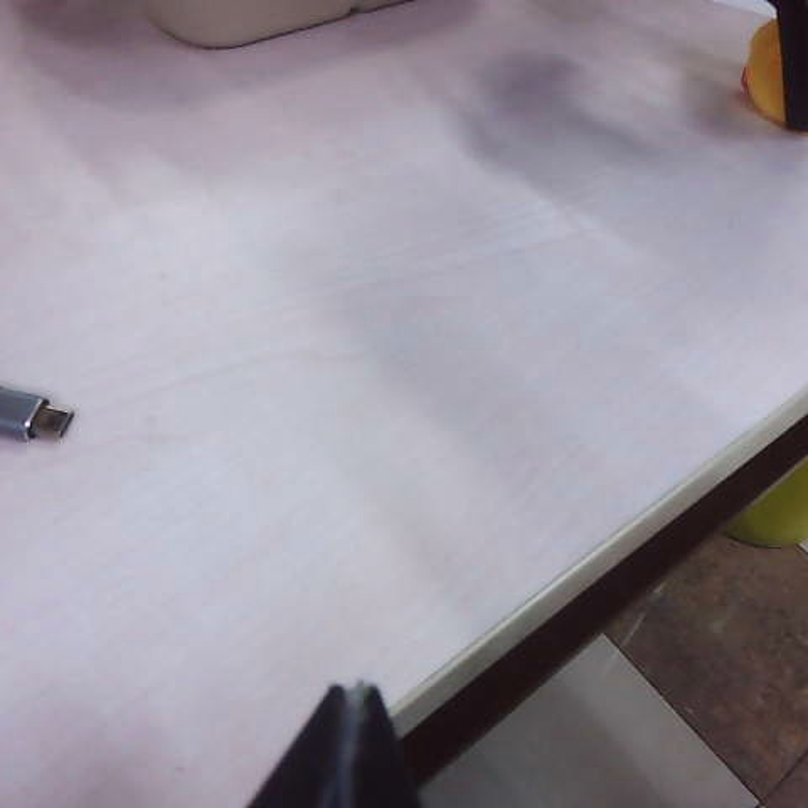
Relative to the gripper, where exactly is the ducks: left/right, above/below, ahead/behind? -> Right 5.1 inches, up 1.9 inches, forward 9.7 inches.
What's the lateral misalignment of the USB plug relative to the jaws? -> Left 3.7 inches.
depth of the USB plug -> Approximately 7.3 inches.
